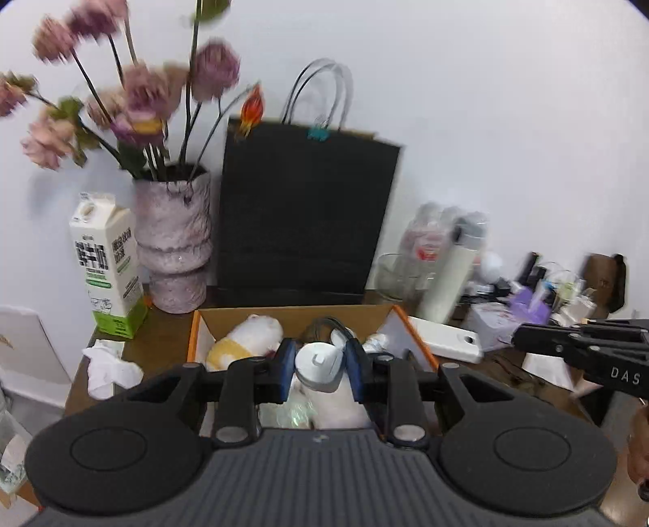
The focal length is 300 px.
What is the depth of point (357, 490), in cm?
4.4
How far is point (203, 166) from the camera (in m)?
0.444
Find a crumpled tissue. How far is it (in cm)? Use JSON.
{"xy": [110, 367], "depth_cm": 34.1}
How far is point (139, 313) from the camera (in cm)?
43.9
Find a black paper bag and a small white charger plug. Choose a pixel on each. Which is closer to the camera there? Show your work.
Black paper bag: at (300, 207), depth ≈ 43.6 cm
Small white charger plug: at (317, 362), depth ≈ 13.2 cm
Depths: 13.2 < 43.6
Closer to the camera: small white charger plug
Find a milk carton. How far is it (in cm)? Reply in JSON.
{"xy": [108, 260], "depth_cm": 33.5}
